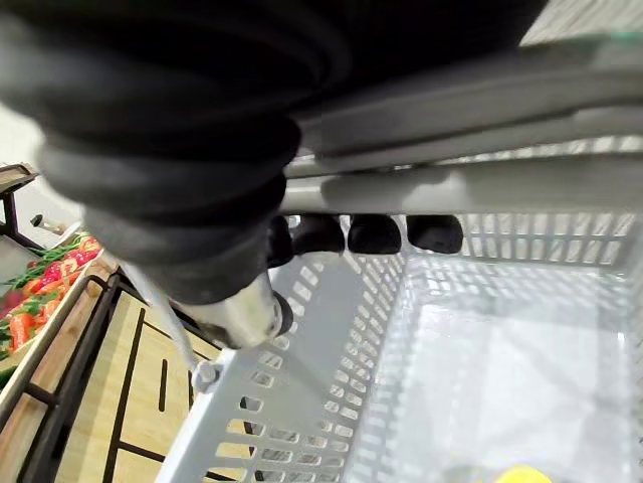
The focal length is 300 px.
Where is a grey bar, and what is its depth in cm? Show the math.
Pixel: (482, 185)
Edges: (461, 165), (462, 212)
Apparent span = √((462 - 461)² + (212 - 165)²) = 47 px
True span ≈ 1.1 cm
Depth = focal length · true span / apparent span = 300 · 1.1 / 47 = 7.0 cm
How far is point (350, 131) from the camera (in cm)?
7.3
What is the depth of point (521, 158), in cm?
6.9
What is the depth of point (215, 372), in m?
0.149
